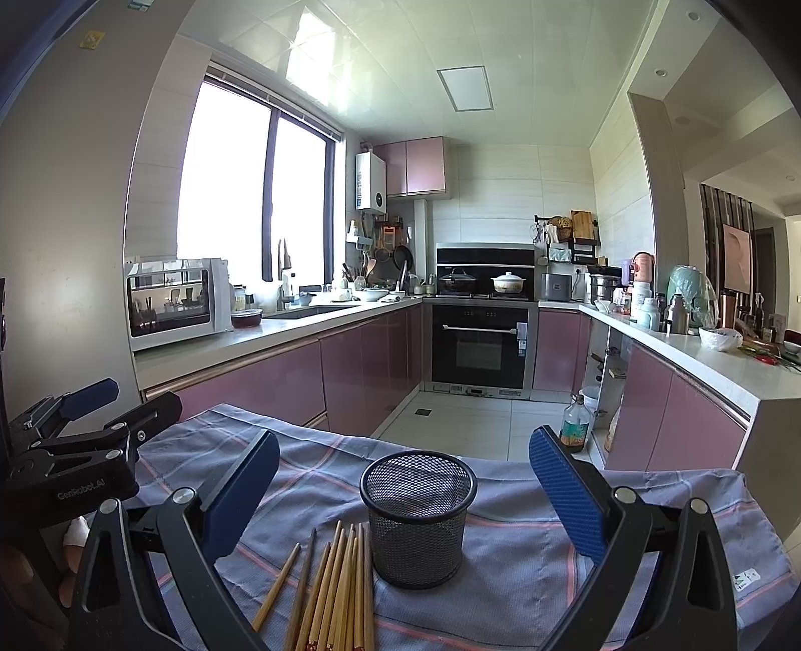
Can I get the width of the oven at pixel [479, 342]?
Answer: 0.88 m
Distance, the oven at pixel [479, 342] to the bottle at pixel [576, 416]?
Answer: 1.02 m
Between the grey plaid cloth and the bottle at pixel [576, 416], which is at greater depth?
Answer: the bottle
